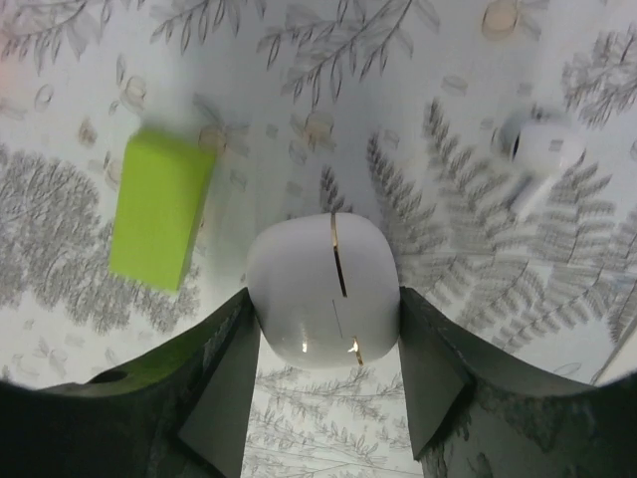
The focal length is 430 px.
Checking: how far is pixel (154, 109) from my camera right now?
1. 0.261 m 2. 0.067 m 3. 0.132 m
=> 3.
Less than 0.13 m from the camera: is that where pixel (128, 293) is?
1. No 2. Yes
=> 1.
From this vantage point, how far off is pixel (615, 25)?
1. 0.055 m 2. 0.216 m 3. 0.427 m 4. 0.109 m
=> 4.
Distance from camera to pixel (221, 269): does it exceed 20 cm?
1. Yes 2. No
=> 2.
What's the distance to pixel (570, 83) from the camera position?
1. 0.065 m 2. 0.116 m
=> 2.
